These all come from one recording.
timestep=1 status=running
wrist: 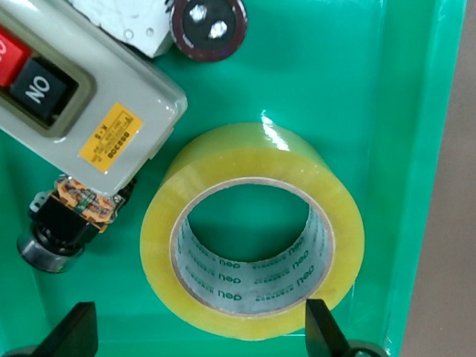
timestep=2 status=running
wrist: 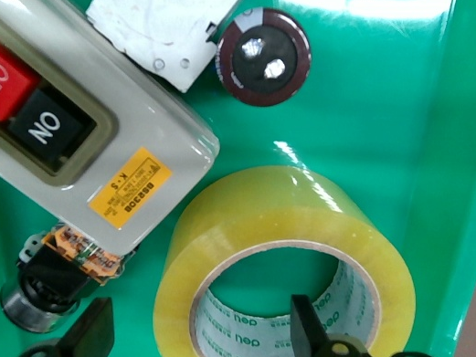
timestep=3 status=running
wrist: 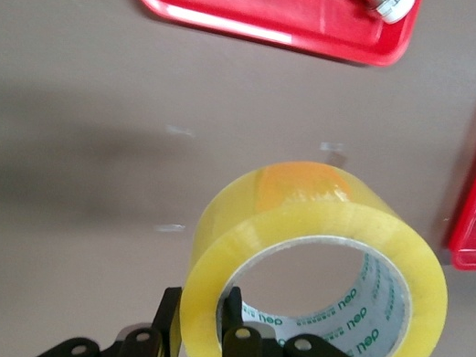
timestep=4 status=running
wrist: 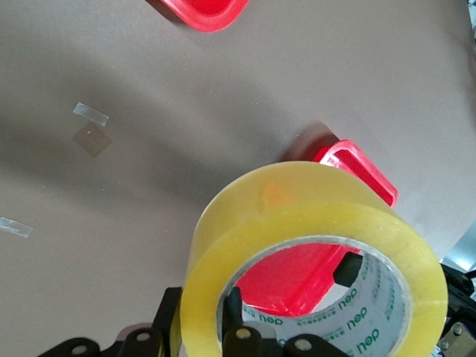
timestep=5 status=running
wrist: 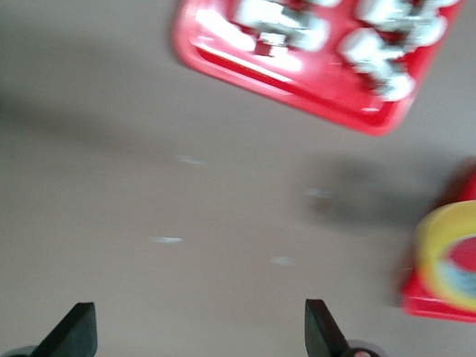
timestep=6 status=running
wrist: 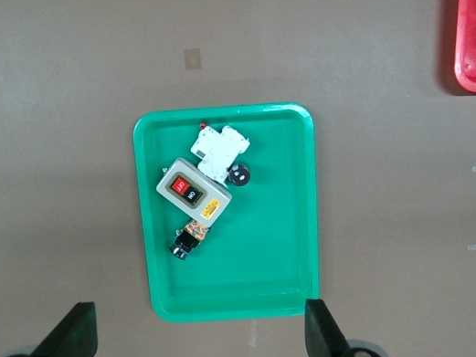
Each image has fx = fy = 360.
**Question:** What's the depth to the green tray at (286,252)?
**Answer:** Approximately 57.4 cm.

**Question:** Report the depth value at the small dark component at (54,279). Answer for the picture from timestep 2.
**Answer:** I'd estimate 15.6 cm.

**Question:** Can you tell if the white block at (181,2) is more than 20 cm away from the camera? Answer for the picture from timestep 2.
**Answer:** No.

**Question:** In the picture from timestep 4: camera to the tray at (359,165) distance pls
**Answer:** Maybe 54.7 cm.

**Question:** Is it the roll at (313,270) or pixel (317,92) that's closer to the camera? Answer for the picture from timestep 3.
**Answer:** Pixel (317,92) is nearer.

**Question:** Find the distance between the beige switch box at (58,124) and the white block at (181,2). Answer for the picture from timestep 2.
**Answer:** Roughly 5.7 cm.

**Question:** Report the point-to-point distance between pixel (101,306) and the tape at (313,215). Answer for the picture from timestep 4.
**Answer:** Around 39.3 cm, point to point.

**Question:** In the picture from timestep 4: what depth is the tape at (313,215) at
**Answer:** It's roughly 12.7 cm from the lens.

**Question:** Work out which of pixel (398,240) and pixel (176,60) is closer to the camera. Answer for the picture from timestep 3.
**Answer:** Pixel (398,240) is closest.

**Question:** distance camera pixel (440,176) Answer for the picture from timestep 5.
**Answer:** Around 62.2 cm.

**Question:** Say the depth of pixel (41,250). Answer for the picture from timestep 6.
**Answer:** Roughly 56.7 cm.

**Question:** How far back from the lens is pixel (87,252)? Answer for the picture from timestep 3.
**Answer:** Estimated at 43.4 cm.

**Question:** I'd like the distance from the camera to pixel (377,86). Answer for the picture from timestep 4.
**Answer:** Its depth is about 51.2 cm.

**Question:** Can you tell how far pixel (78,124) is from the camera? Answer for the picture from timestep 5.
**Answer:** It's about 42.0 cm away.

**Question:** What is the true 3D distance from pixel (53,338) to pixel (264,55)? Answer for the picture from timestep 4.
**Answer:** About 41.7 cm, straight-line.

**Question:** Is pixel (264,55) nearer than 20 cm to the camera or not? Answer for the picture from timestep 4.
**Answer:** No.

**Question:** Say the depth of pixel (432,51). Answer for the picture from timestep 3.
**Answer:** Maybe 49.3 cm.

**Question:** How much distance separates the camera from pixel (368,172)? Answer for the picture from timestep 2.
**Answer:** Estimated at 18.0 cm.

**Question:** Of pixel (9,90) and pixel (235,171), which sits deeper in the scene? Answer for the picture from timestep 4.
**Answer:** Pixel (235,171), it's more distant.

